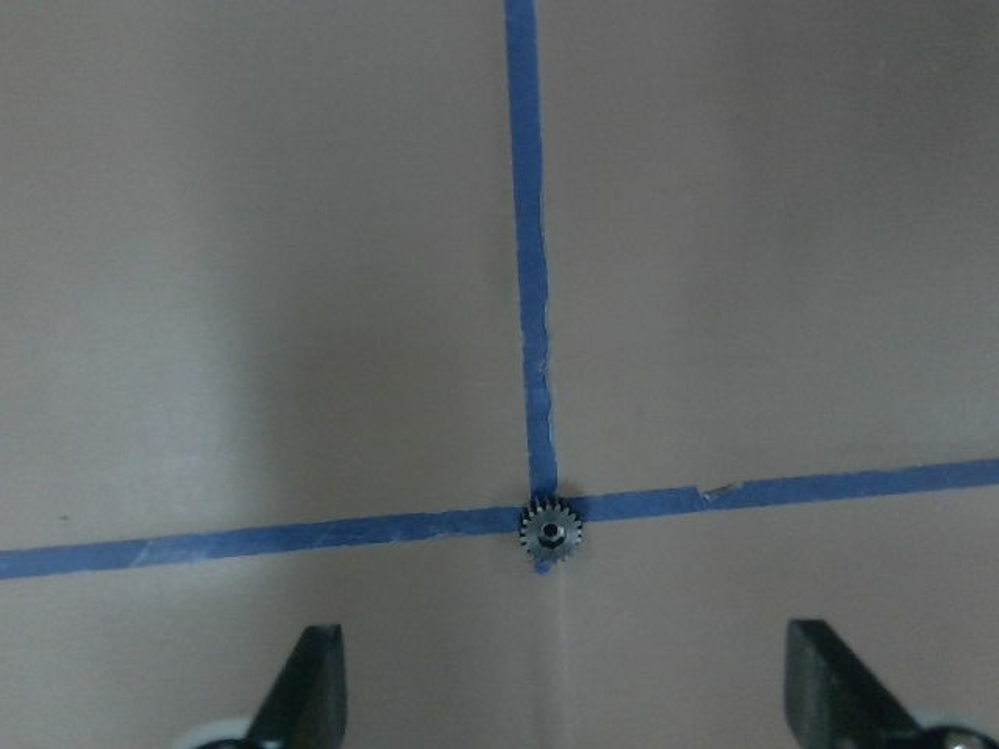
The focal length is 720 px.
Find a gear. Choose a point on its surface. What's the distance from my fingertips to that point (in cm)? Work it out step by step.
Where the fingertips would meet: pixel (559, 636), depth ≈ 16.0 cm
Gear: pixel (550, 523), depth ≈ 25.4 cm
Forward = object depth - fingertip depth = 25.4 - 16.0 = 9.4 cm
Right of the fingertips ≈ 0.4 cm
Down from the fingertips ≈ -0.6 cm
Total distance = √(forward² + right² + down²) = √(9.4² + 0.4² + (-0.6)²) = 9.4 cm
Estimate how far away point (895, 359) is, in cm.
25.5
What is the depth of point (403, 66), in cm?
23.0
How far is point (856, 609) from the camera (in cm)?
26.9
